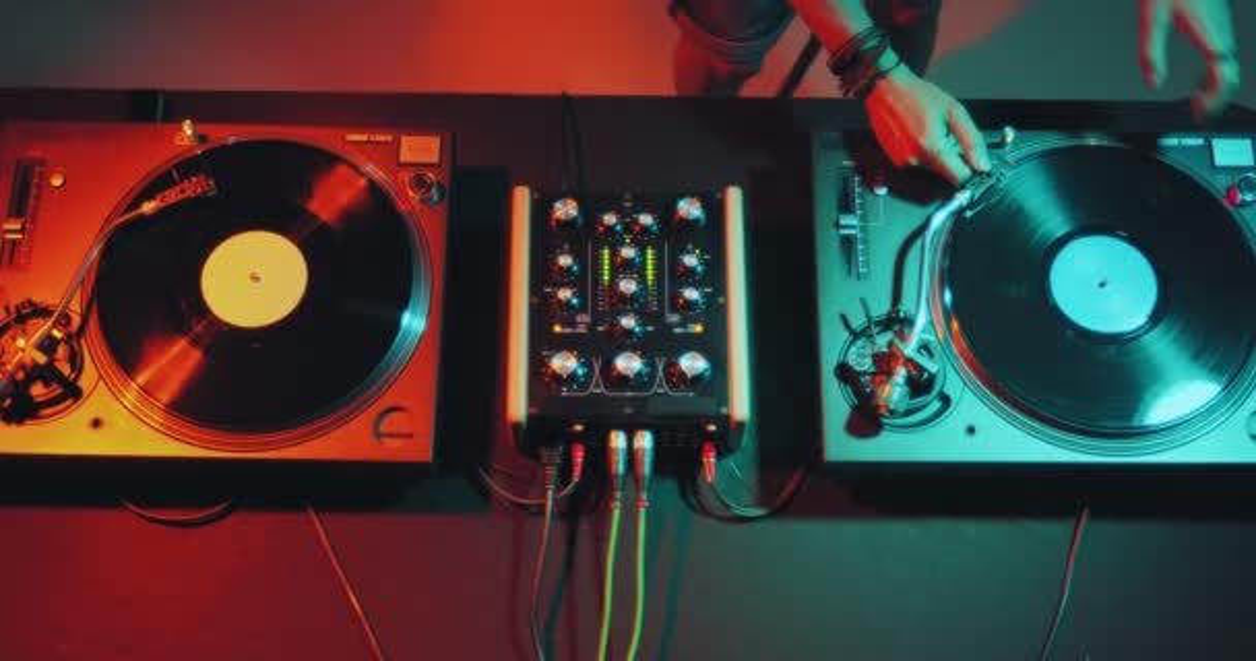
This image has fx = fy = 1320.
**Question:** I'd like the distance from the camera to the turntable platter located at (261, 296). In m, please.
**Answer:** Roughly 1.24 m.

**Question:** How far is the turntable platter located at (261, 296) located from pixel (1112, 253)? In m, please.
**Answer:** Roughly 0.81 m.

**Question:** depth from camera for pixel (1188, 153)
In m, please.
**Answer:** Roughly 1.31 m.

**Question:** What distance is pixel (1112, 253) from the camera at? In m, please.
**Answer:** Roughly 1.25 m.

**Question:** Could you estimate how far pixel (567, 372) is from the camera? In m, please.
**Answer:** Roughly 1.17 m.

